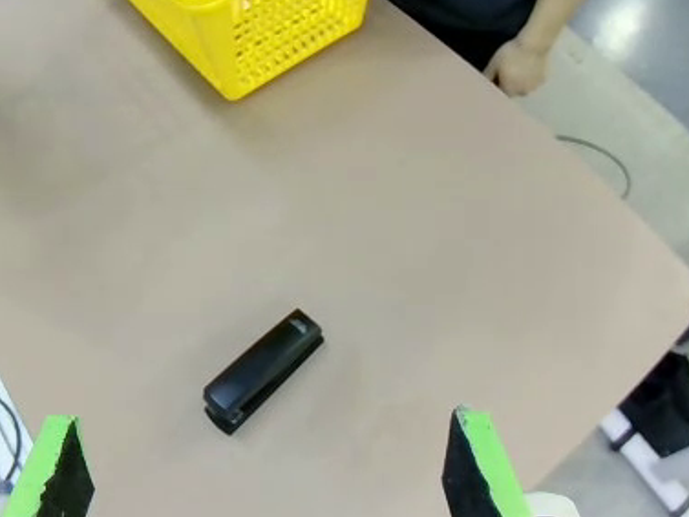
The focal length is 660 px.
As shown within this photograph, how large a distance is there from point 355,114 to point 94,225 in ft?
0.975

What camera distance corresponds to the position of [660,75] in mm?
1906

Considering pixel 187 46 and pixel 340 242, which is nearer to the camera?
pixel 340 242

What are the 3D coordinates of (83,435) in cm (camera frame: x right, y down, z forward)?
(-22.7, 16.0, 54.3)

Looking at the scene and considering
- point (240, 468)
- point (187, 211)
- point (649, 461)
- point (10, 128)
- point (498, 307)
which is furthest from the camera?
point (649, 461)

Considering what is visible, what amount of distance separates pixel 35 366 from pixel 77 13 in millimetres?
477

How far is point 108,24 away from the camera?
767 mm

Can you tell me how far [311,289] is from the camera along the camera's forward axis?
60.8 cm

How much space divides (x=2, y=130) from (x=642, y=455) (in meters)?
1.374

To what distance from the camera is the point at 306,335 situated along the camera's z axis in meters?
0.549

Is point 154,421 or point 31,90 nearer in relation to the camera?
point 154,421

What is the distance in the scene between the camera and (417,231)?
25.00 inches

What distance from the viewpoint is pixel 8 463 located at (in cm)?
66.9

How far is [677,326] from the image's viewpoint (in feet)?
1.942

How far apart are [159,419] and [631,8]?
2.124m

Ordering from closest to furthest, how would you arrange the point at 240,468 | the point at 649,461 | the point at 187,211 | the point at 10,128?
the point at 240,468 < the point at 187,211 < the point at 10,128 < the point at 649,461

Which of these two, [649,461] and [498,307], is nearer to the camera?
[498,307]

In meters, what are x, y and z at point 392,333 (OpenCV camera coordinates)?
(0.043, 0.067, 0.590)

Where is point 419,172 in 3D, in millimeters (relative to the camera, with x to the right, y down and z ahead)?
(76, -85, 664)

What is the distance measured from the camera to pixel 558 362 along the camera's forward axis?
577mm

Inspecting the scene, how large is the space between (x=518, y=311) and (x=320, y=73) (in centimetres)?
33.6

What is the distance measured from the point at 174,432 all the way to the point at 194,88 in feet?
1.251

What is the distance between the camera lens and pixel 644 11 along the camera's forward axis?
2.029 metres
